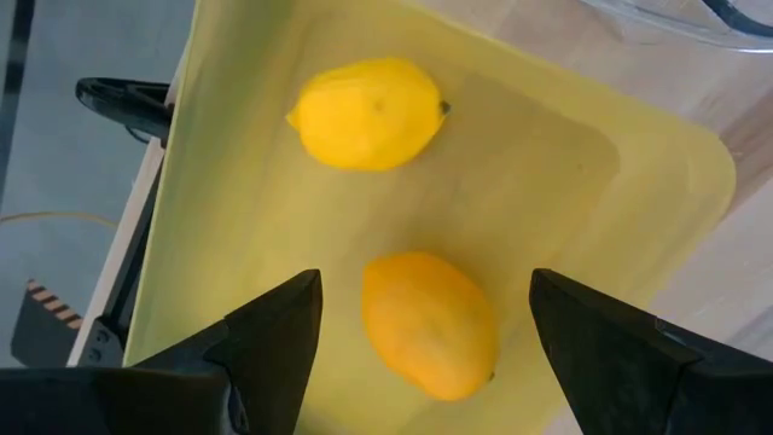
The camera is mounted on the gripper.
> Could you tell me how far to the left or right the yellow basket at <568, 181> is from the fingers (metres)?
Right by 0.074 m
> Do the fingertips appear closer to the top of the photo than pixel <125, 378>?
Yes
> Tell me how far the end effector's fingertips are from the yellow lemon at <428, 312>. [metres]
0.064 m
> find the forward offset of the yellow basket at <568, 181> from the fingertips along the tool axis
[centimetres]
8.4 cm
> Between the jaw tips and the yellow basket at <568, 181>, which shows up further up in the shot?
The yellow basket at <568, 181>
